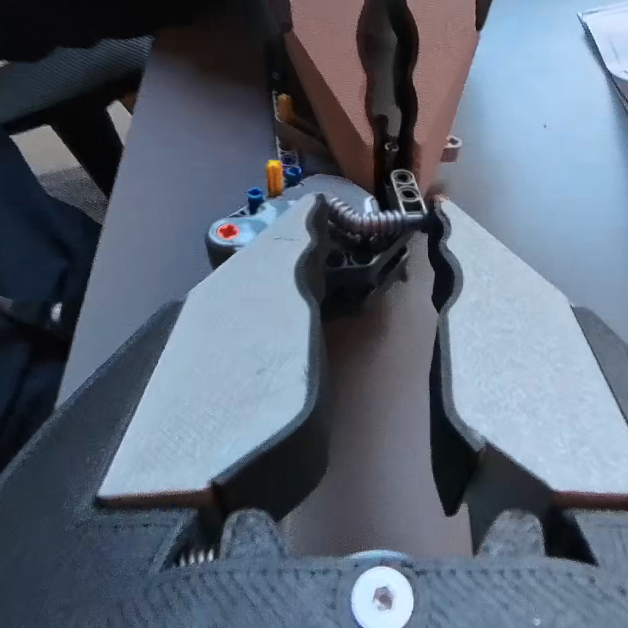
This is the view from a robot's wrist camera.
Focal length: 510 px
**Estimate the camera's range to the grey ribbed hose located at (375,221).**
Around 143 mm.

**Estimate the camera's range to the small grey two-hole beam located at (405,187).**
Around 148 mm.

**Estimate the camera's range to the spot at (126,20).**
Around 307 mm.

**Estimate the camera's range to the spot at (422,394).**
Around 170 mm.

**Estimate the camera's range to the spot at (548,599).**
Around 51 mm.

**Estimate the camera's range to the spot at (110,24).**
Around 313 mm.

